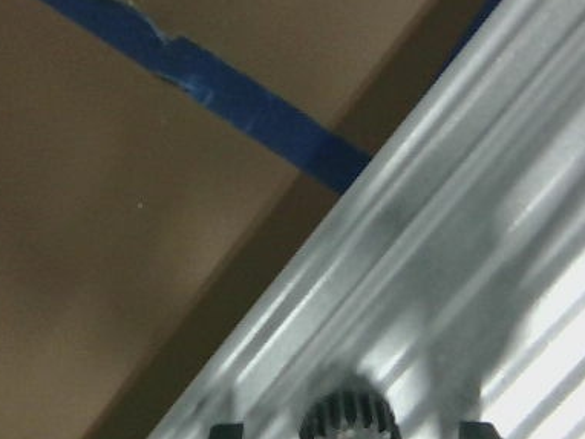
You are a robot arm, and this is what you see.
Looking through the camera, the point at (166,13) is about 139 mm away.
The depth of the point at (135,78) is 142 mm.
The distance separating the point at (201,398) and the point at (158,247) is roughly 34 mm.
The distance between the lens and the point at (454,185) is 142 mm.
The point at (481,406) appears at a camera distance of 153 mm.
